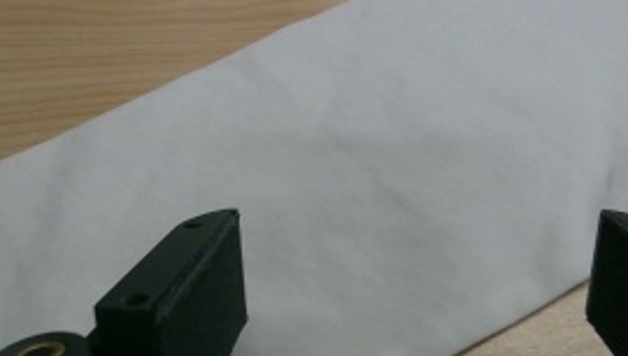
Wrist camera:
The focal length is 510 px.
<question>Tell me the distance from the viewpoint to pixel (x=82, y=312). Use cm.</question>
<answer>12.3</answer>
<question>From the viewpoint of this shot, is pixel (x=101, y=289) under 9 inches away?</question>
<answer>yes</answer>
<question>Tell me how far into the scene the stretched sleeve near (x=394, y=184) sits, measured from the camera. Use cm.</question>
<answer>14.3</answer>
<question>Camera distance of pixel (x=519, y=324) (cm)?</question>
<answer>11.7</answer>
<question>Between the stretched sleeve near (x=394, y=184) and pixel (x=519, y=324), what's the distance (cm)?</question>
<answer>5.1</answer>
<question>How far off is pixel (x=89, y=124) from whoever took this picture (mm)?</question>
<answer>157</answer>
